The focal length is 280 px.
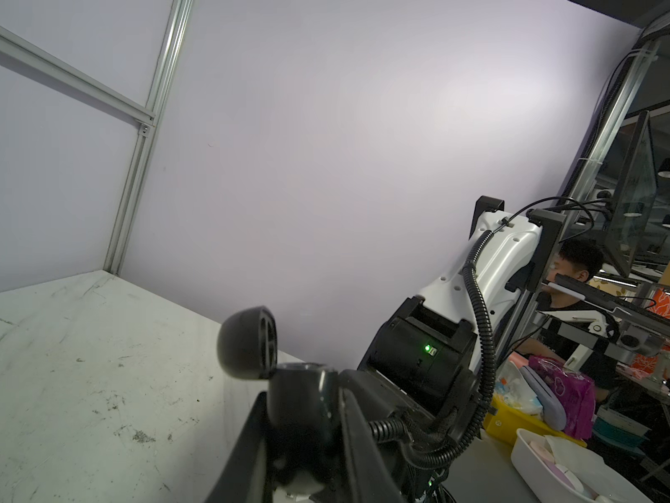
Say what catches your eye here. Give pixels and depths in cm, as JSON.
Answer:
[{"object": "charging case", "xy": [246, 348], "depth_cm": 8.3}]

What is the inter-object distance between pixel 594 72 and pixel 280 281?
2.775ft

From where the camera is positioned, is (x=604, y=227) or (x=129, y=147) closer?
(x=604, y=227)

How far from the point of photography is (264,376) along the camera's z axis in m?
0.082

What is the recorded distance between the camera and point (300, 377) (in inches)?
3.00

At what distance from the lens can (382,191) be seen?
71.7 centimetres

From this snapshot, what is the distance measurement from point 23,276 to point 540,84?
1.171 m

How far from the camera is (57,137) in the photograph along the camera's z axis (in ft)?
1.578

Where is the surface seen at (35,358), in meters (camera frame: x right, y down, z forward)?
(-0.435, 0.146, 0.368)

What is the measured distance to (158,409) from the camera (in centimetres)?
39.1

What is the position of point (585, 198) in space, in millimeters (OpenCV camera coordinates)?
(557, -113, 700)

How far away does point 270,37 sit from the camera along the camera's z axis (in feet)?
2.202

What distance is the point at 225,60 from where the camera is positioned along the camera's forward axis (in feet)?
2.219

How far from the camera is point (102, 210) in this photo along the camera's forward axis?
64.4 cm

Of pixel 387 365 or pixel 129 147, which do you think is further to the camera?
pixel 129 147

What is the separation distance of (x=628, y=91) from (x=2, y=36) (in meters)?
1.137

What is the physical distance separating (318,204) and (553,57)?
1.987 ft

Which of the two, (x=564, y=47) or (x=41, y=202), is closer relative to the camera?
(x=41, y=202)
